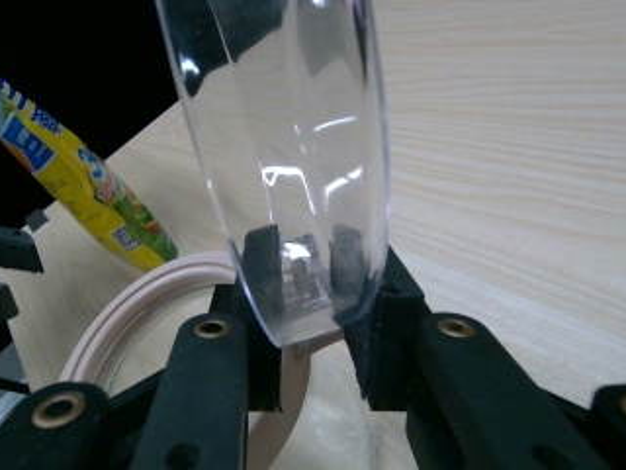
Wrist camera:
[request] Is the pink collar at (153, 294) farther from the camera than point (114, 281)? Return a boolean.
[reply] False
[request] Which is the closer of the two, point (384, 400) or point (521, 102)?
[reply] Point (384, 400)
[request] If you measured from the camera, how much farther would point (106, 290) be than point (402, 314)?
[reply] 23.1 cm
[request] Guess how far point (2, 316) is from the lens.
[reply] 17.8 cm
